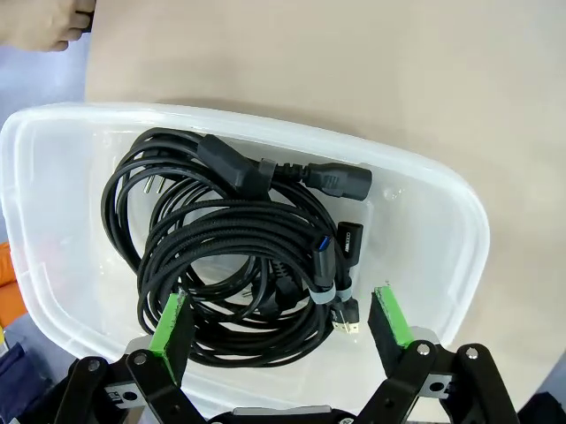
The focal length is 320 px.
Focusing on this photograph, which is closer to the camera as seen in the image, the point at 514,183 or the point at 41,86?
the point at 514,183

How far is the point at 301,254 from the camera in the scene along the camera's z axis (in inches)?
7.52

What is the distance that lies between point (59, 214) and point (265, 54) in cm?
23.0

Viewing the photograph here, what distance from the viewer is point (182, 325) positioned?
123 mm

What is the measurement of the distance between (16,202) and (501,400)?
1.032ft

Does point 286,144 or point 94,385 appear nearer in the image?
point 94,385

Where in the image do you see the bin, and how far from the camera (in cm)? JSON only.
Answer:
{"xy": [442, 230], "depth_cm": 24.9}

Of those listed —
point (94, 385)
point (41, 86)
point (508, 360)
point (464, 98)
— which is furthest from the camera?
point (41, 86)

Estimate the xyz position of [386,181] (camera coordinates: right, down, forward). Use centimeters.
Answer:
(8.1, -2.8, 24.1)

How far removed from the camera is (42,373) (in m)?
2.207

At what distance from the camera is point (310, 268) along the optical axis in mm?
193

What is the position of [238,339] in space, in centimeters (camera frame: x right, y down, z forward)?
(-3.7, 10.4, 25.7)

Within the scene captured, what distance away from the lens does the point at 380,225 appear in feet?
0.832

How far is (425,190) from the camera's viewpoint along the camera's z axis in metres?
0.241

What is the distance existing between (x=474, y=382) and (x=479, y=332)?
0.254 metres

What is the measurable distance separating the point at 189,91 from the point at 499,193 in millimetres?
277

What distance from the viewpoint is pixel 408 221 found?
0.251 m

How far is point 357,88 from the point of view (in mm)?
227
